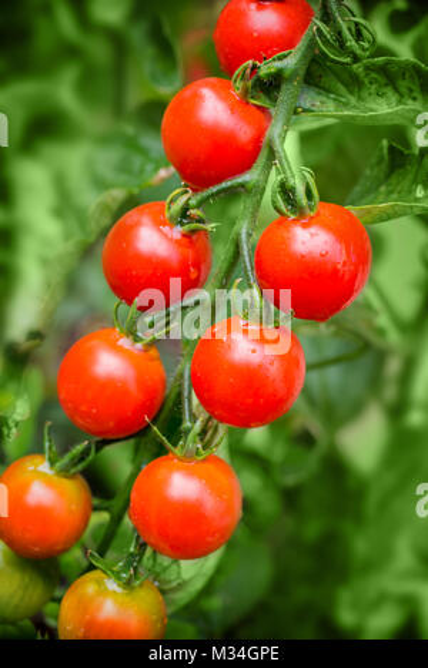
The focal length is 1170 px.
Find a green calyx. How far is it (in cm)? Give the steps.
Position in the image: (124, 566)
Edges: (96, 567), (140, 561)
Size in the image = sqrt((140 - 96)^2 + (567 - 561)^2) = 44 px
Actual size: about 1.2 cm
Depth = focal length * actual size / size in the image = 1170 * 1.2 / 44 = 31.9 cm
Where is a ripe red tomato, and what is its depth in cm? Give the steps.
Position in the image: (316, 261)
Edges: (257, 278), (370, 244)
Size in the image = sqrt((370 - 257)^2 + (278 - 244)^2) = 118 px
Actual size: about 2.9 cm
Depth = focal length * actual size / size in the image = 1170 * 2.9 / 118 = 28.8 cm
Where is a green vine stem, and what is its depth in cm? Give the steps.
Position in the image: (226, 262)
Edges: (102, 553), (311, 27)
Size in the image = sqrt((311 - 102)^2 + (553 - 27)^2) = 566 px
Actual size: about 14.4 cm
Depth = focal length * actual size / size in the image = 1170 * 14.4 / 566 = 29.8 cm
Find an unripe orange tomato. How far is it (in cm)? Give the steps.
Position in the image: (111, 610)
Edges: (60, 608), (166, 613)
Size in the image = sqrt((166 - 60)^2 + (613 - 608)^2) = 106 px
Actual size: about 2.8 cm
Depth = focal length * actual size / size in the image = 1170 * 2.8 / 106 = 30.9 cm
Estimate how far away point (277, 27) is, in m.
0.309
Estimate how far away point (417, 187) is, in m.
0.310
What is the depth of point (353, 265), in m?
0.288
